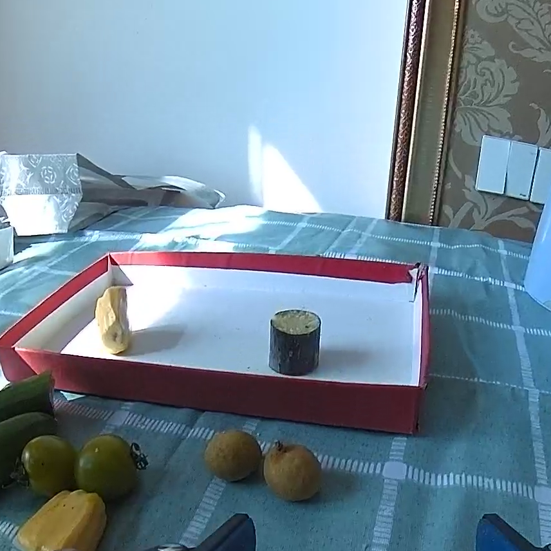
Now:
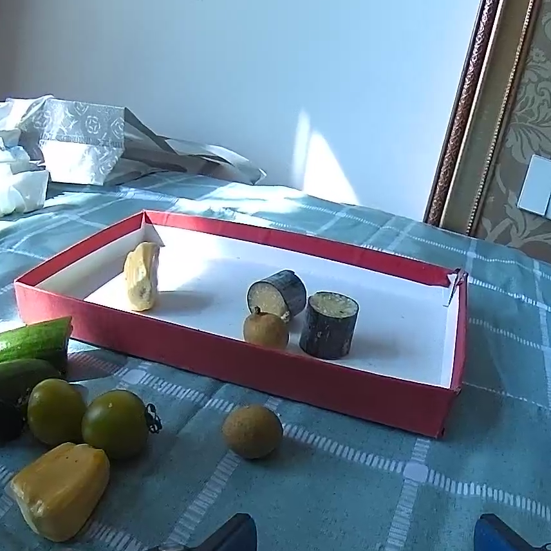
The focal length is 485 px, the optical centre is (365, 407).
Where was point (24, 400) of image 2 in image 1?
[19, 458]
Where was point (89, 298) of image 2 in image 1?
[66, 349]
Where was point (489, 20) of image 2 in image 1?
[419, 10]
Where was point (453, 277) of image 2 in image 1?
[414, 272]
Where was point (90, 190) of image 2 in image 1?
[56, 239]
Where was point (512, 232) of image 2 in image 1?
[474, 215]
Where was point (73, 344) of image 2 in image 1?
[58, 395]
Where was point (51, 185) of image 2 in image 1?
[17, 240]
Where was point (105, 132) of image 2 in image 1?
[62, 180]
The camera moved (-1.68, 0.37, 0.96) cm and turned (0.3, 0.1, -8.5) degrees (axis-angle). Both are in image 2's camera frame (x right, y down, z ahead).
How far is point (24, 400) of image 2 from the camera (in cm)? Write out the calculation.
In image 1: (19, 458)
Lens distortion: too large to triangulate
Depth ≈ 20.8 cm
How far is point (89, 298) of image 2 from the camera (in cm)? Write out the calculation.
In image 1: (66, 349)
Lens distortion: too large to triangulate
Depth ≈ 32.6 cm
